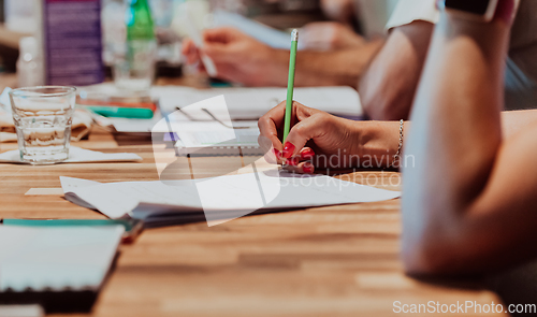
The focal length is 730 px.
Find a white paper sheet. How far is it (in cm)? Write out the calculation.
Pixel: (218, 193)
Edges: (67, 197), (398, 193)
Size in the image = √((398 - 67)² + (197 - 193)²) = 331 px
Actual size ≈ 36.9 cm
Distance from the camera = focal length × actual size / size in the image = 730 × 36.9 / 331 = 81.4 cm
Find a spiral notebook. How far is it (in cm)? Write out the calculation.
Pixel: (218, 139)
Edges: (175, 140), (257, 139)
Size in the image = √((257 - 175)² + (140 - 139)²) = 82 px
Actual size ≈ 11.5 cm
Distance from the camera = focal length × actual size / size in the image = 730 × 11.5 / 82 = 102.4 cm
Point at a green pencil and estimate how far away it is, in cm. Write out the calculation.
Pixel: (290, 84)
Edges: (284, 142), (295, 29)
Size in the image = √((295 - 284)² + (142 - 29)²) = 114 px
Actual size ≈ 14.2 cm
Distance from the camera = focal length × actual size / size in the image = 730 × 14.2 / 114 = 90.9 cm
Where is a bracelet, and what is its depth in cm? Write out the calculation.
Pixel: (400, 147)
Edges: (392, 167), (404, 120)
Size in the image = √((404 - 392)² + (167 - 120)²) = 49 px
Actual size ≈ 6.2 cm
Distance from the camera = focal length × actual size / size in the image = 730 × 6.2 / 49 = 92.4 cm
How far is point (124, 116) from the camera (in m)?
1.217
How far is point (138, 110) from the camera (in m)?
1.217
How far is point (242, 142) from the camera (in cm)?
103.2
